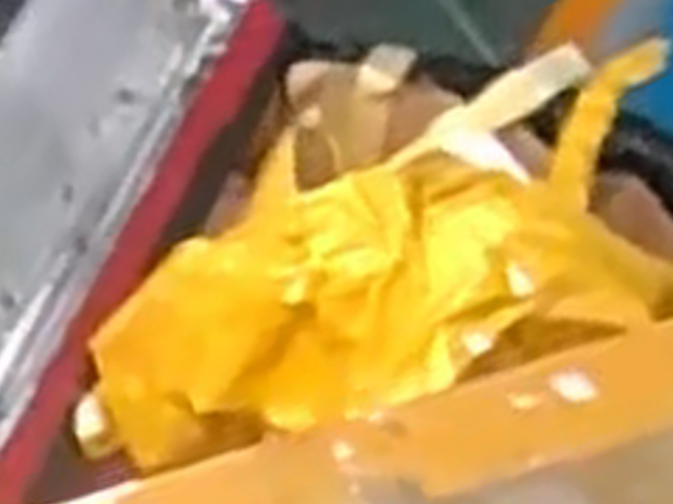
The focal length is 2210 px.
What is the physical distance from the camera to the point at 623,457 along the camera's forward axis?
625 millimetres

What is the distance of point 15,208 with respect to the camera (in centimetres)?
102.5

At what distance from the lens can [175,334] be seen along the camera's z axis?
99.9 cm

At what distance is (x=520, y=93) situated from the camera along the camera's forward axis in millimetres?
1192

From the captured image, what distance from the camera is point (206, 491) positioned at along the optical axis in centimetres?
58.8

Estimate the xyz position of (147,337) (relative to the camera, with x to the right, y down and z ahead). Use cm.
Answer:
(-8.6, 3.9, 100.0)

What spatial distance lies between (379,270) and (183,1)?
0.846 feet

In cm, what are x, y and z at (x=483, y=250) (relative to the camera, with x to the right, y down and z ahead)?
(6.1, 0.0, 93.3)

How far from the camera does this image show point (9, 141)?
103.5cm

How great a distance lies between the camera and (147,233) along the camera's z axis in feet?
3.63

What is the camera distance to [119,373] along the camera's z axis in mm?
1011

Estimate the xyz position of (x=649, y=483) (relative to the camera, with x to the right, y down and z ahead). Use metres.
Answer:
(0.086, 0.064, 0.622)

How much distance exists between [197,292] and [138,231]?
0.13 meters

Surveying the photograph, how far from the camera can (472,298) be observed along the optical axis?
929mm
